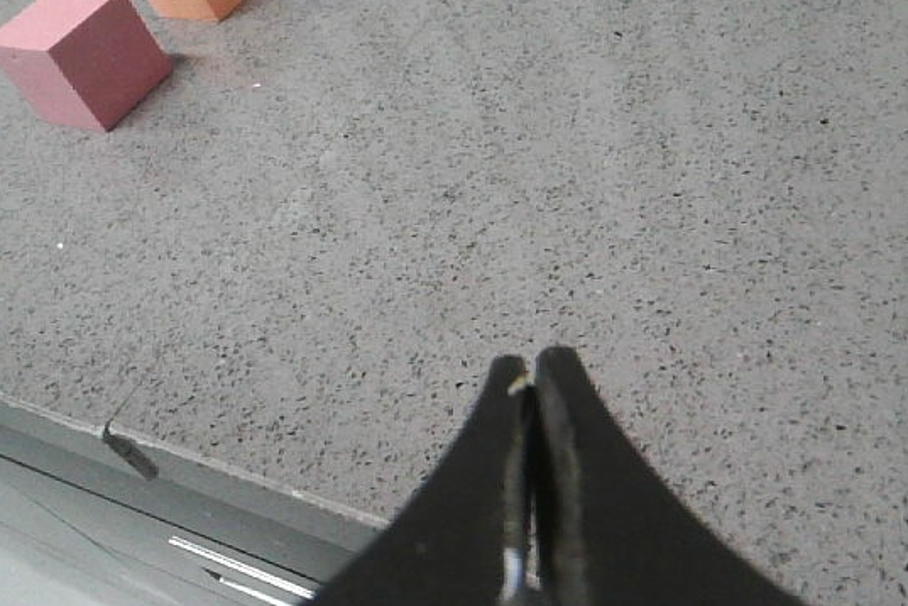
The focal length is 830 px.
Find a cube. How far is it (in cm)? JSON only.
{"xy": [80, 51], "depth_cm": 46.5}
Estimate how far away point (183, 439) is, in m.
0.32
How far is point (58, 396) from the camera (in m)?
0.35
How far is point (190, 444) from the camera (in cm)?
31.7
